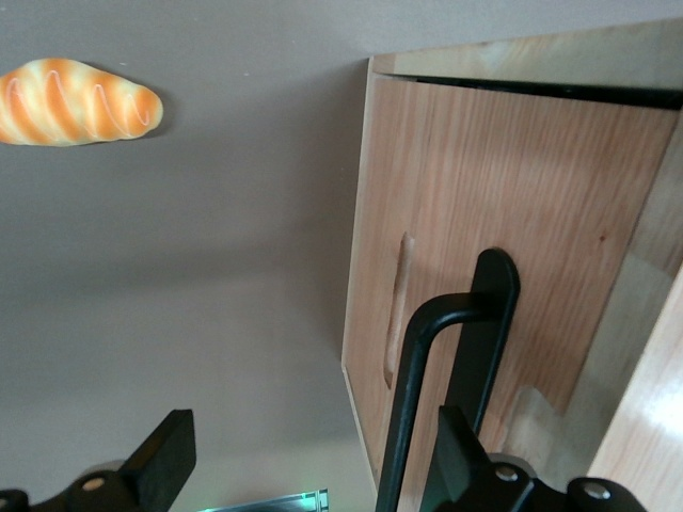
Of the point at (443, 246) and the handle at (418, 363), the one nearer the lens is the handle at (418, 363).
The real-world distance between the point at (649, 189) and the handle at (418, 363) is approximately 10.3 cm.
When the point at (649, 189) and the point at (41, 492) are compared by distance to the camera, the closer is the point at (649, 189).
